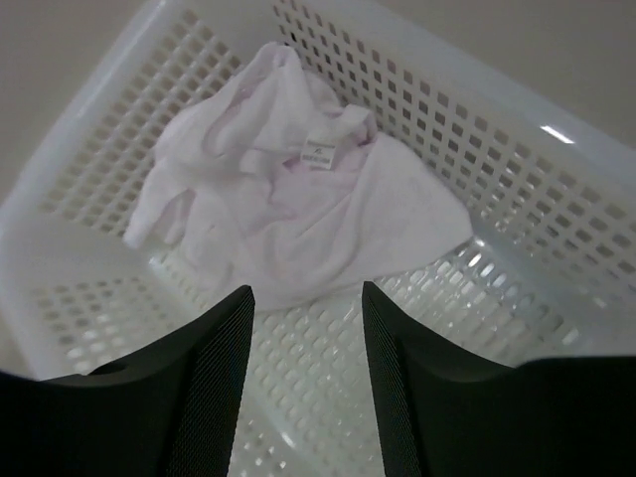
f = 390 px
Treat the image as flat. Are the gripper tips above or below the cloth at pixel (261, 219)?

In the image, the gripper tips are below the cloth at pixel (261, 219).

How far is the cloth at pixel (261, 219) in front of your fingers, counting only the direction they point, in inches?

It's 4.5 in.

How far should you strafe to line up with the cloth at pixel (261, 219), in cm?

It comes to 3.6 cm to the left.

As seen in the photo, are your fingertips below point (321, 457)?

No.

